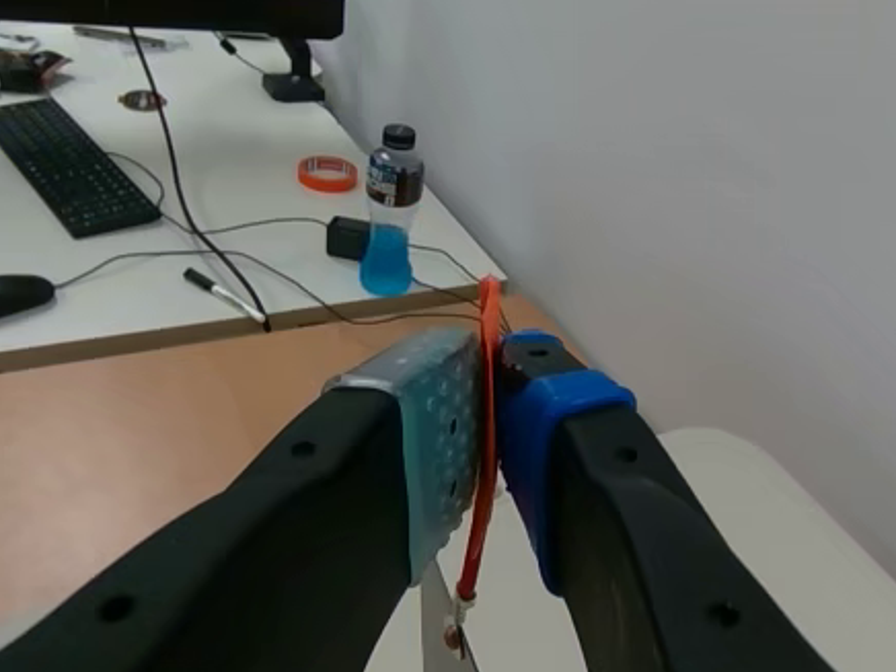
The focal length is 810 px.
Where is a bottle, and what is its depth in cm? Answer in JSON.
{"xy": [397, 171], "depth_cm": 95.9}
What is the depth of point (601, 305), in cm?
102.0
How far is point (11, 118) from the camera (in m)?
1.197
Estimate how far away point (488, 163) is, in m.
1.180
